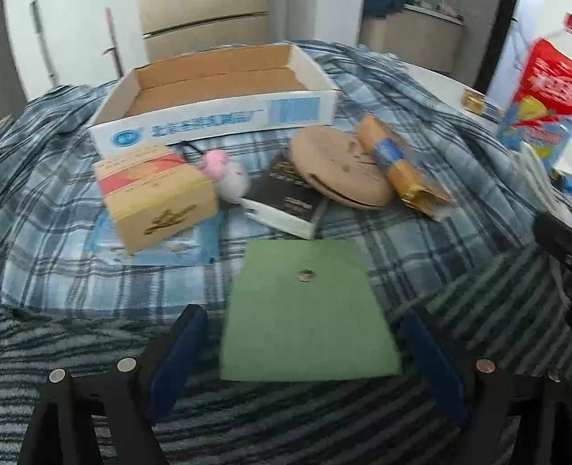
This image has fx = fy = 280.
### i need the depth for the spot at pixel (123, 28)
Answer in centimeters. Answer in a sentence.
From the lens, the spot at pixel (123, 28) is about 100.6 cm away.

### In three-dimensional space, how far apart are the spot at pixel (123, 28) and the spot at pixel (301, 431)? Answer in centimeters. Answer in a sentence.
The vector from the spot at pixel (123, 28) to the spot at pixel (301, 431) has a length of 176.2 cm.

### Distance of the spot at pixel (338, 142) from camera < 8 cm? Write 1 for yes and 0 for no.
0

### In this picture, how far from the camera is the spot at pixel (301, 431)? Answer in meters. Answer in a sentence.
The spot at pixel (301, 431) sits 0.091 m from the camera.

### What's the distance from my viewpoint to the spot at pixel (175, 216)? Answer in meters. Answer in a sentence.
The camera sees the spot at pixel (175, 216) at a depth of 0.133 m.

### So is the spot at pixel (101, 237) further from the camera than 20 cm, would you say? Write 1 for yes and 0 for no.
0

